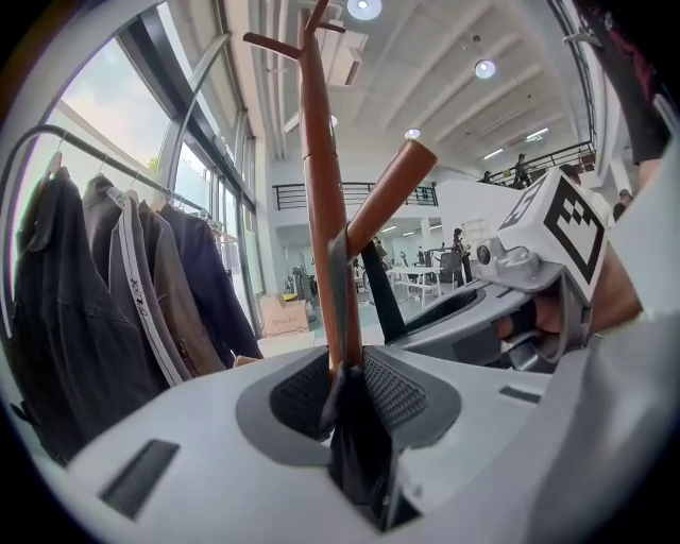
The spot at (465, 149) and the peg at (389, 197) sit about 27.7 feet from each other.
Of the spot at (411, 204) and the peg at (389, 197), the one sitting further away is the spot at (411, 204).
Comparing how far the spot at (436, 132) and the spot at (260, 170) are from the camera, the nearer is the spot at (260, 170).
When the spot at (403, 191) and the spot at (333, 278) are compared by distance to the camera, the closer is the spot at (403, 191).
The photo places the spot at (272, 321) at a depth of 8.1 feet.
